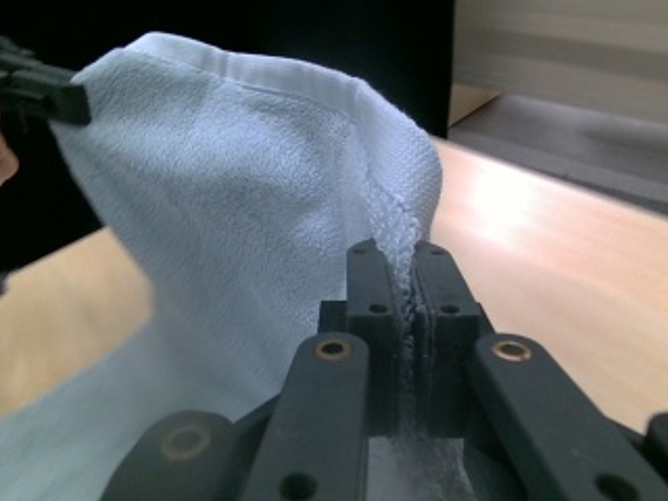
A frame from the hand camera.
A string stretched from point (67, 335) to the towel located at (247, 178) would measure 34.8 cm.
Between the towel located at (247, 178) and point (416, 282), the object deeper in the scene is the towel located at (247, 178).
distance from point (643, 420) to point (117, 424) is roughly 37.0 cm
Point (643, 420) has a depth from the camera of 27.6 cm.
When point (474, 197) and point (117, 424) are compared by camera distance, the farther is point (474, 197).
